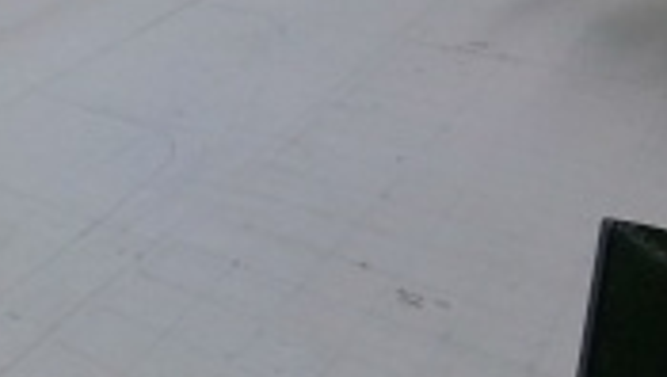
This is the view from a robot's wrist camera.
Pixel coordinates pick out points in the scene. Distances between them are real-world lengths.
1. What distance separates the spot at (207, 238) from the spot at (120, 287)? A rough figure will do. Reply in plain English.
My estimate is 4 cm.
2. Nearer to camera: the spot at (120, 287), or the spot at (196, 173)? Reply in plain English.
The spot at (120, 287) is closer to the camera.
3. Compute the depth of the spot at (249, 180) in camera coordinates. A rough figure will do. Reply in plain English.
Approximately 31 cm.
4. the depth at the spot at (207, 238)? A rough figure will do. Reply in plain English.
Approximately 28 cm.
5. How far back from the lens is the spot at (325, 283)? A rough figure will do. Reply in plain English.
About 26 cm from the camera.
6. How far away from the viewer does the spot at (665, 333) sit? A rough figure will do. Reply in plain English.
9 cm from the camera.
7. How far does the spot at (665, 333) sit from the spot at (325, 283)? A rough figure will do. Reply in plain English.
Estimated: 17 cm.
